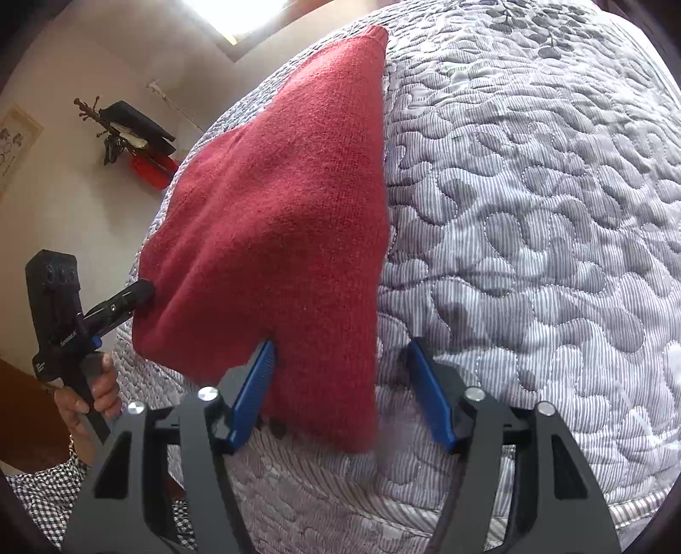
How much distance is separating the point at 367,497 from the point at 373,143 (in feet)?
0.64

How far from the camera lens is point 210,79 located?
157.4 centimetres

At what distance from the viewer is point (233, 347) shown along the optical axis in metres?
0.14

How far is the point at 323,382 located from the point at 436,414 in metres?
0.05

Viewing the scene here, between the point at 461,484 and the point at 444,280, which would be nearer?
the point at 461,484

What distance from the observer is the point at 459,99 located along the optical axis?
0.457ft

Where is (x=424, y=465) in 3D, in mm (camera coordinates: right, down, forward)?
(41, 92, 101)

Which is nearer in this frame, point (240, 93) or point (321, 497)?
point (321, 497)

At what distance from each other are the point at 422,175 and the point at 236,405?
0.501ft

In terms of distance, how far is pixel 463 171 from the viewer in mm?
131

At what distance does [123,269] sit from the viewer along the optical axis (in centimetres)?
157.8

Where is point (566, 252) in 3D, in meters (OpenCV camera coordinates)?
(0.107, -0.013, 0.090)

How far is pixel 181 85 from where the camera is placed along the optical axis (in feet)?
5.08

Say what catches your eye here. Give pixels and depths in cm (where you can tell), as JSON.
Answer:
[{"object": "sweater", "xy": [281, 221], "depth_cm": 11.3}, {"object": "wall rack", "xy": [95, 114]}, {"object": "bedspread", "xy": [532, 212], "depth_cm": 10.4}]

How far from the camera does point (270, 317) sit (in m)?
0.12

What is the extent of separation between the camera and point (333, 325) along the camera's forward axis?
109 mm

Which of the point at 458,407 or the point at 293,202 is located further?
the point at 293,202

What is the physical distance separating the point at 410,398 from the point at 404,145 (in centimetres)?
15.8
